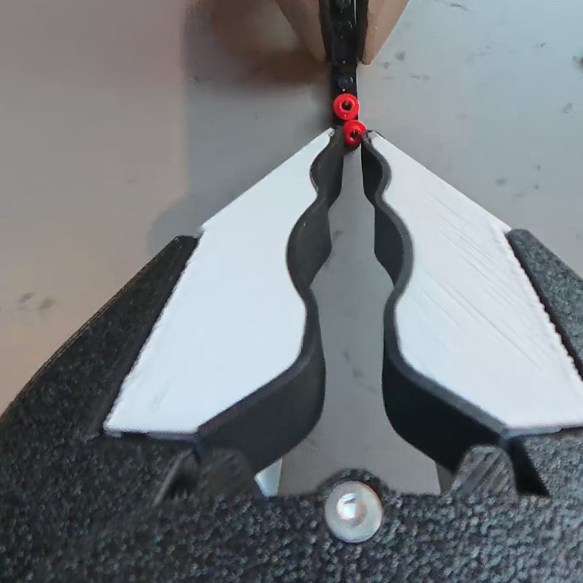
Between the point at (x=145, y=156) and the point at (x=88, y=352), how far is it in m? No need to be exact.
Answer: 0.09 m
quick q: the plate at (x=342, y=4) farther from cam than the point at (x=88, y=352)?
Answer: yes
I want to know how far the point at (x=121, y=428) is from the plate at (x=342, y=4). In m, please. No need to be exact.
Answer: 0.13 m
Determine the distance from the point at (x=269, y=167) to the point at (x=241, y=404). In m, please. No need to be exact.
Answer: 0.10 m
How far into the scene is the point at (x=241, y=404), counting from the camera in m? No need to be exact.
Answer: 0.07 m
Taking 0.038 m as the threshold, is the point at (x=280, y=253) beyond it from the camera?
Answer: yes
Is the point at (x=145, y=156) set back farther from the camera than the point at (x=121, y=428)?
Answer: yes
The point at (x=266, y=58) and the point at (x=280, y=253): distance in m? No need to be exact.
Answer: 0.09 m
